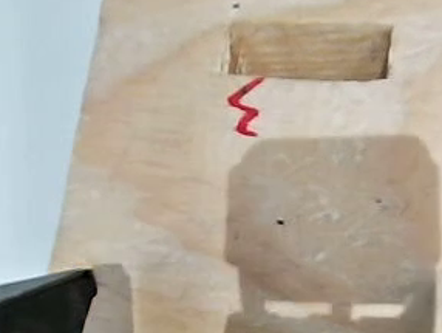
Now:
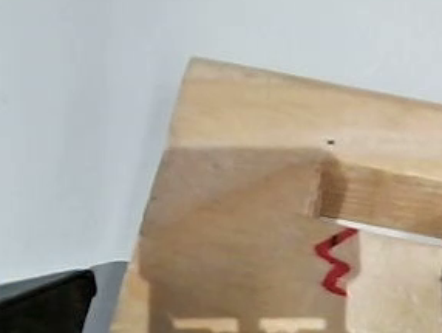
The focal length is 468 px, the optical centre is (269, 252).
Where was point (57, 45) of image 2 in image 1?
[10, 9]
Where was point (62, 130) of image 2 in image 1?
[21, 83]
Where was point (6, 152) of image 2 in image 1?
out of view
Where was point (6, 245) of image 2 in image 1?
out of view
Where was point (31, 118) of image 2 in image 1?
out of view
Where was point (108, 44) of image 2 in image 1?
out of view
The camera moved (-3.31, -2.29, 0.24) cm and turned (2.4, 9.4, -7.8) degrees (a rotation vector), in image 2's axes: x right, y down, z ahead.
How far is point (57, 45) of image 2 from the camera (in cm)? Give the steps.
Same point in image 1: (10, 9)
Lens distortion: small
Without the rotation = (10, 9) rotated by (-2.4, -9.4, 7.8) degrees = (-54, -32)
Shift in x = -54 - 57 = -111 px
Pixels from centre = -54 - 269 = -323 px
Depth = (focal length * move right - pixels from centre * move ahead) / shift = (468 * (-3.31) - (-323) * 0.24) / (-111) = (-1549.08 - (-77.52)) / (-111) = -1471.56 / (-111) = 13.3 cm
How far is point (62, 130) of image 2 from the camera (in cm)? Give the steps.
Same point in image 1: (21, 83)
Lens distortion: small
Without the rotation = (21, 83) rotated by (-2.4, -9.4, 7.8) degrees = (-55, 48)
Shift in x = -55 - 62 = -117 px
Pixels from centre = -55 - 269 = -324 px
Depth = (focal length * move right - pixels from centre * move ahead) / shift = (468 * (-3.31) - (-324) * 0.24) / (-117) = (-1549.08 - (-77.76)) / (-117) = -1471.32 / (-117) = 12.6 cm
